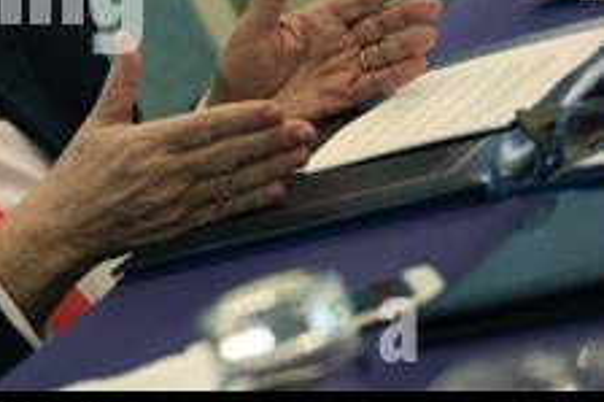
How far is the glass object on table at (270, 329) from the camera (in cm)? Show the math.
Endpoints: (200, 329), (359, 329)
Physical size ≈ 7.4 cm
Apparent size = 359 − 200 = 159 px
Focal length ≈ 5260 px
Depth = focal length × physical size / apparent size = 5260 × 7.4 / 159 = 244.8 cm
